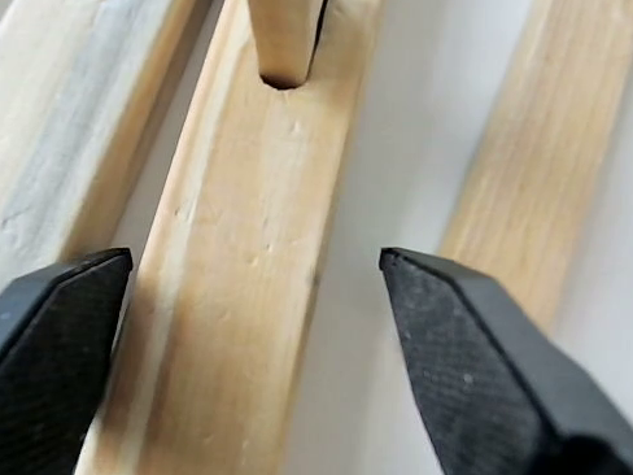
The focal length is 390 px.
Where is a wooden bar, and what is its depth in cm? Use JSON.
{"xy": [183, 449], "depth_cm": 7.8}
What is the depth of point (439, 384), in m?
0.07
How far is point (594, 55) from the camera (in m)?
0.11
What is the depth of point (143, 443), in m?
0.08
